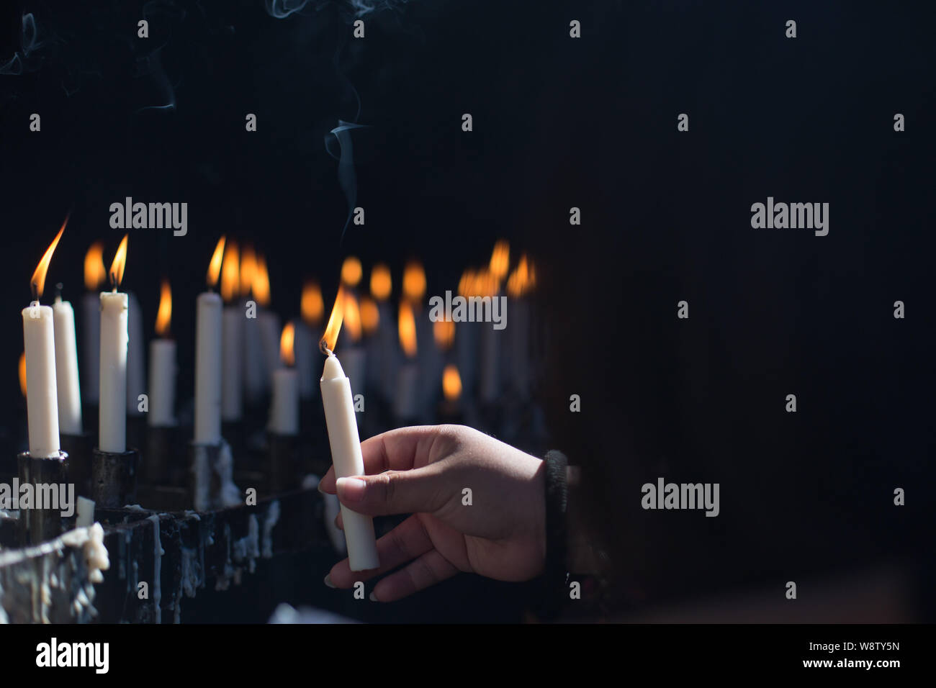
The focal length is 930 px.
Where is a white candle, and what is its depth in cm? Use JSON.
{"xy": [346, 461], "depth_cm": 67.6}
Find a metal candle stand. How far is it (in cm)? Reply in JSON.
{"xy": [37, 476], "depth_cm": 64.2}
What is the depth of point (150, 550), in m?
0.670
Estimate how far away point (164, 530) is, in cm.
68.0
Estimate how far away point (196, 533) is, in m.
0.712
